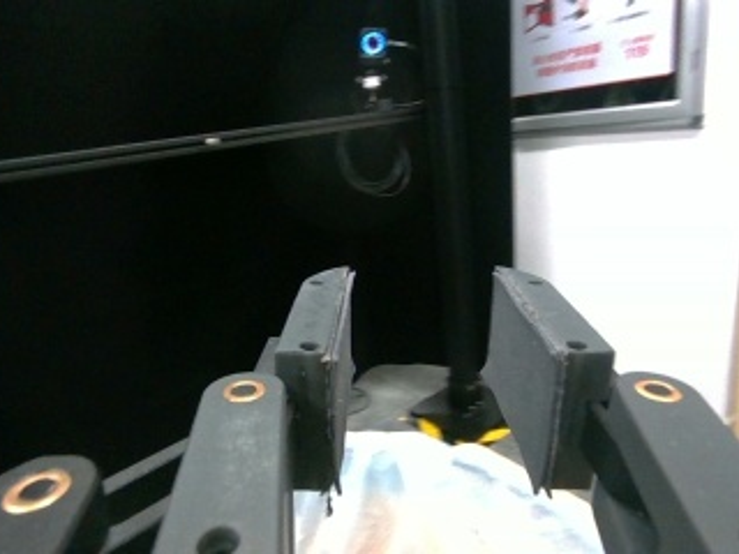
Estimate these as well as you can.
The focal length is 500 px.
Estimate the distance from the camera to the spot at (483,206).
Options: 9.68 metres | 1.52 metres | 2.82 metres | 5.23 metres
1.52 metres
What is the direct line distance between the spot at (449,259) and the spot at (687,208)?
Options: 1.07 metres | 0.67 metres | 1.73 metres | 0.41 metres
0.67 metres
Can you tell me whether the spot at (687,208) or the spot at (42,213) is closer to the camera?
Options: the spot at (687,208) | the spot at (42,213)
the spot at (42,213)
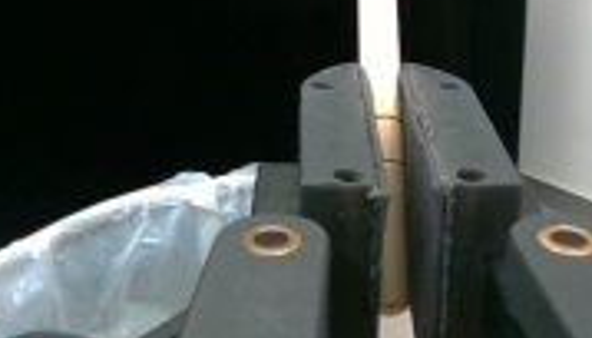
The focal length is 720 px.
Estimate the distance from the camera to the spot at (114,44).
Options: 1.31 metres | 2.55 metres | 0.67 metres
1.31 metres
What is the direct line distance between the spot at (325,223) and the spot at (196,177)?
Options: 0.53 metres | 0.25 metres
0.25 metres
Can you tell me whether the spot at (454,61) or the spot at (325,223) is closer to the camera?
Options: the spot at (325,223) | the spot at (454,61)
the spot at (325,223)
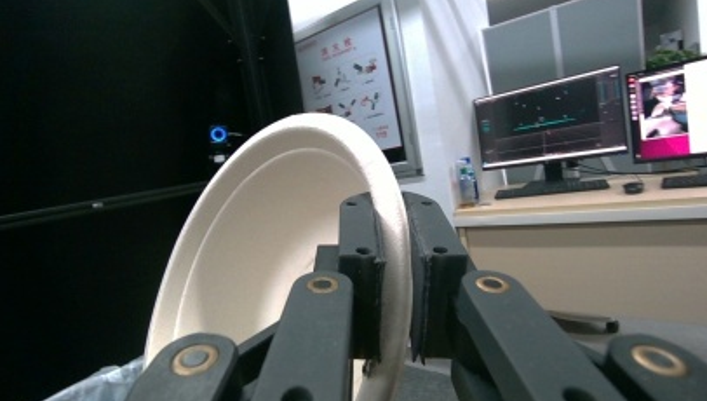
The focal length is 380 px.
Estimate the distance from the camera to the spot at (594,187).
Options: 1.45 metres | 2.19 metres
1.45 metres
What is the direct line distance between the spot at (594,187) and the spot at (396,351)?
Options: 2.54 metres | 6.01 metres | 3.91 metres | 1.65 metres
1.65 metres
Can you tell me whether the spot at (396,351) or the spot at (424,56) is closer to the camera?
Options: the spot at (424,56) | the spot at (396,351)
the spot at (396,351)
